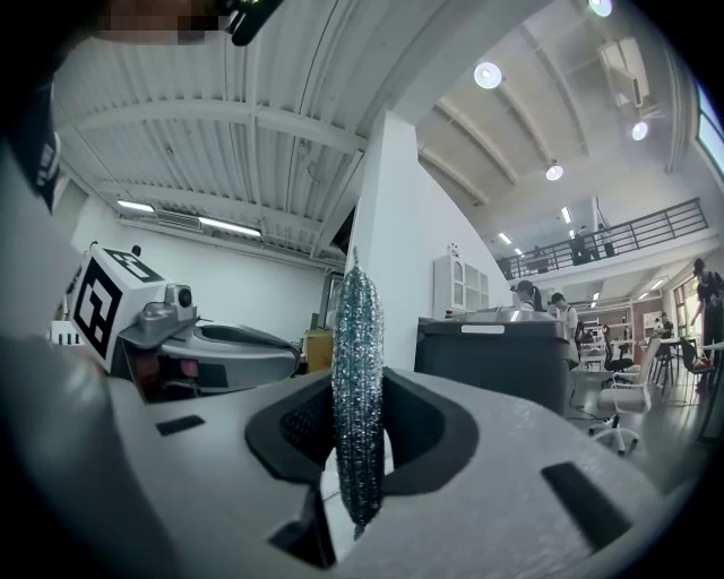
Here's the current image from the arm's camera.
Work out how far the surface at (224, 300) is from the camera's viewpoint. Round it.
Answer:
approx. 3.2 m
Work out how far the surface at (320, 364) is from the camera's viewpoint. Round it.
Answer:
approx. 1.5 m
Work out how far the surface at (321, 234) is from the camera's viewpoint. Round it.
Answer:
approx. 2.9 m
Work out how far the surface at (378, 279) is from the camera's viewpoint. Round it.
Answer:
approx. 0.6 m
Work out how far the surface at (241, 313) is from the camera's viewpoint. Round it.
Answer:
approx. 3.3 m
